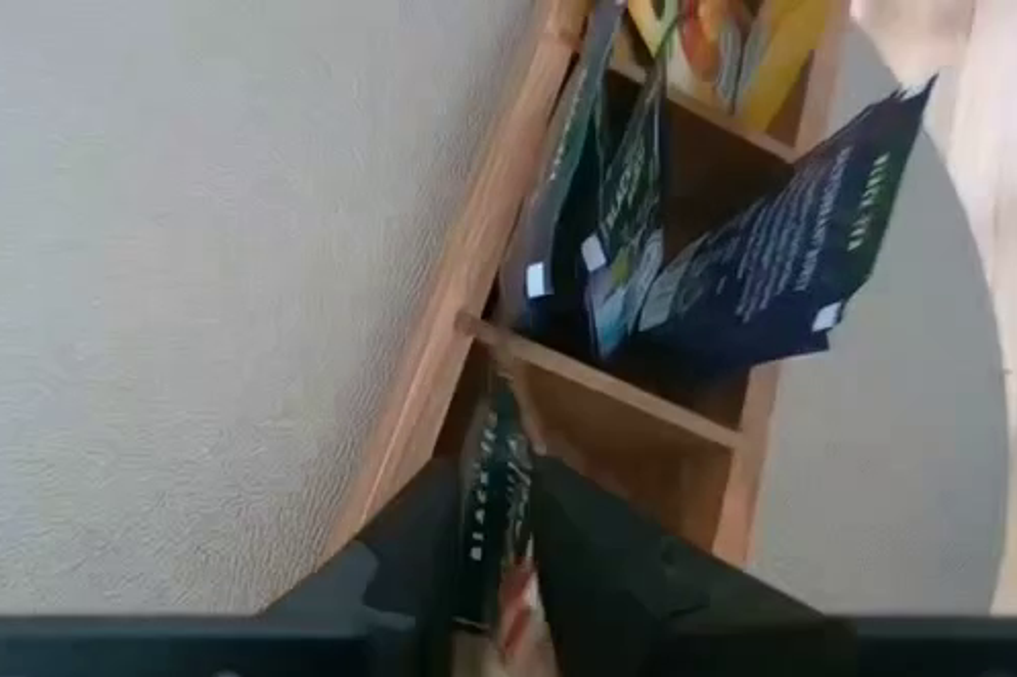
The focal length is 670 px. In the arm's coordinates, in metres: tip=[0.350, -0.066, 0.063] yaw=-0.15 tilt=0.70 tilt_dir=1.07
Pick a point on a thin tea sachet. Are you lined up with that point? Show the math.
Thin tea sachet: at (492, 491)
Where the gripper would land, going straight down: (493, 491)
Error right in the picture ≈ 0.000 m
Error up in the picture ≈ 0.000 m
Picture right, in the arm's axes = (cos(yaw), sin(yaw)) = (cos(-0.15), sin(-0.15)) = (0.989, -0.149)
Picture up, in the arm's axes = (-sin(yaw), cos(yaw)) = (0.149, 0.989)
Move = error right × picture right + error up × picture up = 0.000 × (0.989, -0.149) + 0.000 × (0.149, 0.989) = (0.000, 0.000) m
New position = tip + move = (0.350, -0.066) + (0.000, 0.000) = (0.350, -0.066) m
Distance to move = √(0.000² + 0.000²) = 0.000 m
Lined up (within 0.02 m)? 0.000 < 0.02, so yes
